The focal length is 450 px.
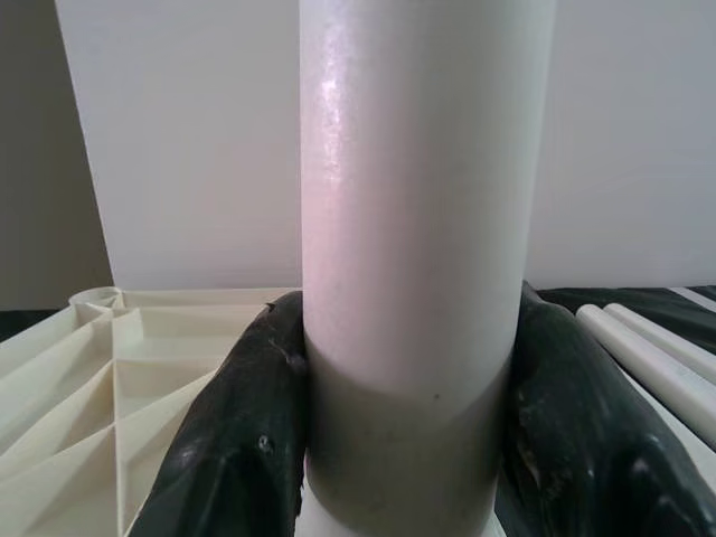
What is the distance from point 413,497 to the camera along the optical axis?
69 mm

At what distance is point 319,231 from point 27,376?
386 millimetres

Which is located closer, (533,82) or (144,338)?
(533,82)

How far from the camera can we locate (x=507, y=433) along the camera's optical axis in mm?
69

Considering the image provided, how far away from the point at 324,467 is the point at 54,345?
1.399ft

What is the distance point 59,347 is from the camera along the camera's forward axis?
39.4 cm

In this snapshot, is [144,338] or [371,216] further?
[144,338]

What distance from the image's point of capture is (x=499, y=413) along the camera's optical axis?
70 mm

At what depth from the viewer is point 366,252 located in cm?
6.2

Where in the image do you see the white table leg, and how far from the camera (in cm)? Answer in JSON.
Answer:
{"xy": [414, 224], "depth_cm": 5.9}

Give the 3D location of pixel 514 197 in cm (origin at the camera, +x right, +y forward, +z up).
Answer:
(2.1, 6.2, 0.9)

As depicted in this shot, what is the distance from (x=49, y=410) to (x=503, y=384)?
1.149 feet

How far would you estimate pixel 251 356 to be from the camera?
0.068 metres

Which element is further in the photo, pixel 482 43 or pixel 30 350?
pixel 30 350

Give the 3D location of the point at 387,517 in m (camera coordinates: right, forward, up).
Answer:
(0.004, 0.071, -0.040)

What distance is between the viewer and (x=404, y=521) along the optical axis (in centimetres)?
7.1

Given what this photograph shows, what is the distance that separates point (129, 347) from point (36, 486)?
0.173 metres

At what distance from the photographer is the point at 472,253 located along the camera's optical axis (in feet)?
0.199
